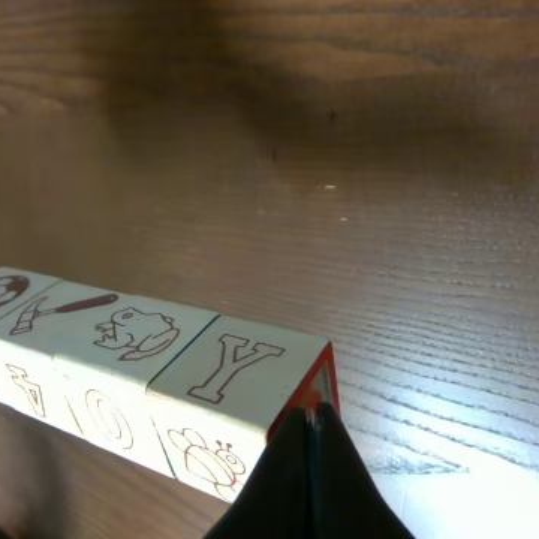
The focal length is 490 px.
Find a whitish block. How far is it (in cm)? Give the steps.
Pixel: (253, 369)
Edges: (169, 459), (306, 335)
Span in the image = √((306 - 169)² + (459 - 335)²) = 185 px
Physical span ≈ 4.0 cm
Distance from the camera = focal length · physical span / span in the image = 490 · 4.0 / 185 = 10.6 cm
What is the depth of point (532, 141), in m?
0.195
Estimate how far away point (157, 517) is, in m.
0.329
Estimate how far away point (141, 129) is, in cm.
30.6
